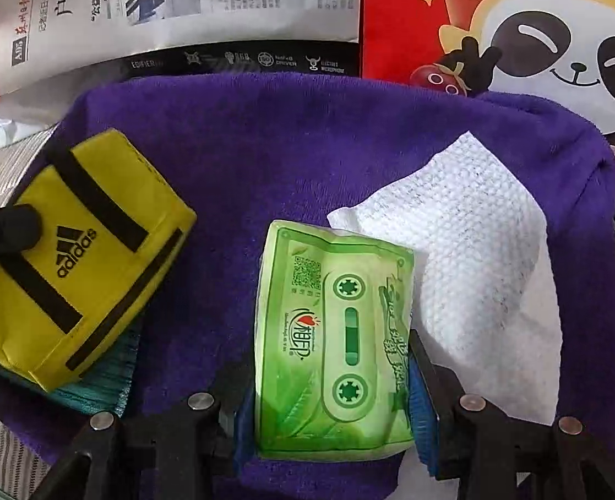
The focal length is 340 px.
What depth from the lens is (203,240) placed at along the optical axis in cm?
15.8

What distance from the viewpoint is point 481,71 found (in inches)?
5.44

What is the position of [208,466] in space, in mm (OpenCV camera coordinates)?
(-23, 48, 63)

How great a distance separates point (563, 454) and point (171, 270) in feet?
0.536

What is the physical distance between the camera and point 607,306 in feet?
0.315

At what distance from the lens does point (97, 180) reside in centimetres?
12.2

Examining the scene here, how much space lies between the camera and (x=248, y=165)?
0.573 feet

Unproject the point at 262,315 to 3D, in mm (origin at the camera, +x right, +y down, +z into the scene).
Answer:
(-13, 18, 94)

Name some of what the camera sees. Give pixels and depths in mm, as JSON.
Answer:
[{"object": "teal cloth", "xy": [110, 373], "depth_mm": 120}, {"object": "yellow pouch", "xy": [77, 257], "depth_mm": 111}, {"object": "red panda bag", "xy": [561, 4], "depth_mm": 87}, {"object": "purple towel", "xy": [275, 141], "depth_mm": 177}, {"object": "white paper towel", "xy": [484, 235], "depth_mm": 108}, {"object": "green tissue pack", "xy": [336, 345], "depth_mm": 92}]

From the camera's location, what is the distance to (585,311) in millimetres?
106

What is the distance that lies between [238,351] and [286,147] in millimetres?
106

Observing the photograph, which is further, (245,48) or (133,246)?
(245,48)

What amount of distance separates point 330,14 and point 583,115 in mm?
148

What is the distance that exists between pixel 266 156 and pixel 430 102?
0.293 feet

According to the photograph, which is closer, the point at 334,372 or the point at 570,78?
the point at 334,372

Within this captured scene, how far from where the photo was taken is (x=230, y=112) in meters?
0.175

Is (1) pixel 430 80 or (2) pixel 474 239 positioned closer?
(2) pixel 474 239

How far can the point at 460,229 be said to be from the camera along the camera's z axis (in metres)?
0.114
